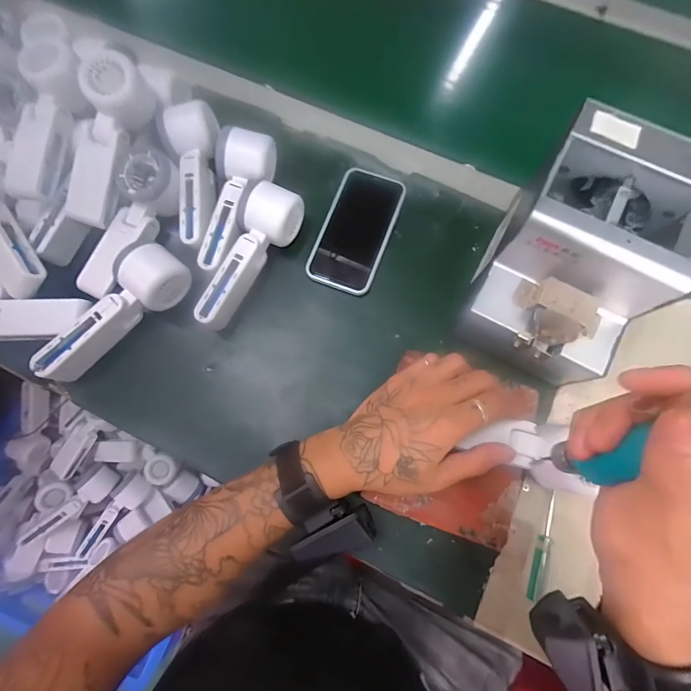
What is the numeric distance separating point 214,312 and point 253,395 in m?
0.10

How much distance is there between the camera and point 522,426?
0.32 metres

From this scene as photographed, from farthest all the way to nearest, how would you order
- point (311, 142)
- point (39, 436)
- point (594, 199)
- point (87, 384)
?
point (39, 436), point (311, 142), point (87, 384), point (594, 199)

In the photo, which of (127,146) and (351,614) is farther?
(351,614)

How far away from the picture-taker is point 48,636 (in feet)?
0.82

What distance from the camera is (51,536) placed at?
63.6cm

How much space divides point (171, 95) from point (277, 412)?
14.44 inches

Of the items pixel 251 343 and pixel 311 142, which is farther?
pixel 311 142

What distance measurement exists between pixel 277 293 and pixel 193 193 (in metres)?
0.13

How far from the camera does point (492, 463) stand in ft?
0.98

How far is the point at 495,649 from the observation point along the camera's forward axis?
465mm

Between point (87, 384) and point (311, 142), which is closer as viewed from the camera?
point (87, 384)

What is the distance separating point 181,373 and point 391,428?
0.744 feet

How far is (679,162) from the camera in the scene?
280 mm

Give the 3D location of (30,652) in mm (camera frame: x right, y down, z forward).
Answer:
(-203, 197, 240)

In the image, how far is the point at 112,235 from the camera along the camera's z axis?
1.273 feet

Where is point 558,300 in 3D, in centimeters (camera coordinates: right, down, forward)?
(17.2, -3.7, 30.2)

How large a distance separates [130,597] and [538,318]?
38.0cm

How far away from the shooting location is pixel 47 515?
24.71 inches

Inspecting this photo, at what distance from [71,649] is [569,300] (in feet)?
1.44

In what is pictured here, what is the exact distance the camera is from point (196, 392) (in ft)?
1.27

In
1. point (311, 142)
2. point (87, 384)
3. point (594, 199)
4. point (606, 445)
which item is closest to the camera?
point (606, 445)

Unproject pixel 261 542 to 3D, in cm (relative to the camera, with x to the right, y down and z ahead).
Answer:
(-6.6, 15.6, 29.4)
